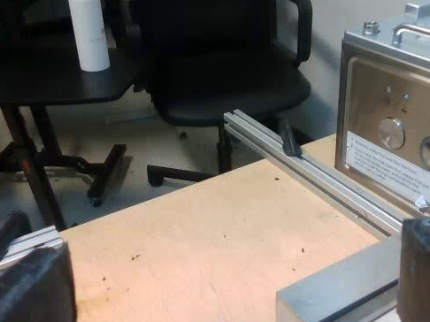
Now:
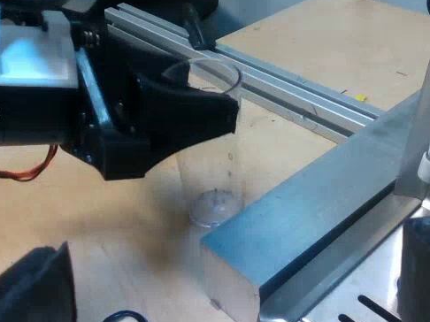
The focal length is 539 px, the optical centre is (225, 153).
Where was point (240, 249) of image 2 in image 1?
[300, 302]
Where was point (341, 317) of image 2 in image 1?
out of view
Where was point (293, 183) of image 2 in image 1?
[340, 266]
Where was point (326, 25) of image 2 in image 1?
hidden
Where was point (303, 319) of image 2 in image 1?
out of view
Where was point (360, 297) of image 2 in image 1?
out of view
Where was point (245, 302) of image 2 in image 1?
out of view
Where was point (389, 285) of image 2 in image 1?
out of view
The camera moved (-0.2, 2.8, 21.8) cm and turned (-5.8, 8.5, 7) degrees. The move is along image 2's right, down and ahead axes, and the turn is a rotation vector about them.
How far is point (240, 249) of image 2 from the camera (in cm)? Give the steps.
In image 1: (300, 302)
Lens distortion: small
With the camera's turn undone = (300, 302) rotated by (5.8, -8.5, -7) degrees = (233, 238)
Shift in y = 238 - 249 = -11 px
Pixels from centre = 238 - 153 = 85 px
Depth = (focal length · move down - pixels from centre · move ahead) / shift = (539 · 2.8 - 85 · 21.8) / (-11) = (1509.2 - 1853) / (-11) = -343.8 / (-11) = 31.3 cm
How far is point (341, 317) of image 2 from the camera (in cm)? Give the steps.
In image 1: out of view, so can't triangulate
Depth by eye ≈ 25.8 cm
